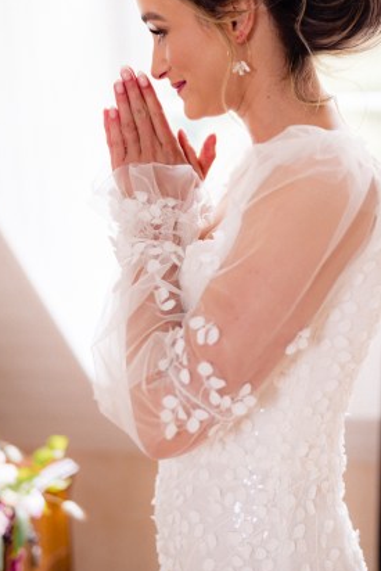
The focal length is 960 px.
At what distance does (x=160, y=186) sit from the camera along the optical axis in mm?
1325

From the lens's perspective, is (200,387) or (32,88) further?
(32,88)

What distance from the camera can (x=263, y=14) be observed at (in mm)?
1239

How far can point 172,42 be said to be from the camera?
4.19 ft

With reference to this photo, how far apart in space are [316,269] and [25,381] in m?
1.40

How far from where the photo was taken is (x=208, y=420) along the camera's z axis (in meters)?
1.18

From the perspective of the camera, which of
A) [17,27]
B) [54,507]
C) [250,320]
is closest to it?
[250,320]

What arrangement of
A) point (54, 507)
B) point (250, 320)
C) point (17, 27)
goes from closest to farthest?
point (250, 320) < point (17, 27) < point (54, 507)

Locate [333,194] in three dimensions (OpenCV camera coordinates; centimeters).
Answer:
(17, -11, 112)

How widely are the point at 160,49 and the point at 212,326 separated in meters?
0.41

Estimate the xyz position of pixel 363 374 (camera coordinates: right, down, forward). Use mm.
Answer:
(409, 211, 2264)

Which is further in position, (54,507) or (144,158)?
(54,507)

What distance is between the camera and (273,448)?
1.24 metres

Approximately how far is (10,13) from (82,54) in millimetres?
337

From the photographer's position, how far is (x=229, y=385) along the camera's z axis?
45.9 inches

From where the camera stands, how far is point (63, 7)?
202cm

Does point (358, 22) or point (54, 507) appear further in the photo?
point (54, 507)

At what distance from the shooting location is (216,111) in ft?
4.35

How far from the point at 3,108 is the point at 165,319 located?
2.43 ft

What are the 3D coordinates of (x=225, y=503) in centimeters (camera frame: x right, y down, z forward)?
(5, 28, 126)

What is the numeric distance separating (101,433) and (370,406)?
714 millimetres

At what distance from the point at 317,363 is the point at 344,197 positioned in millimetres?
226

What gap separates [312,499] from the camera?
1.26 metres
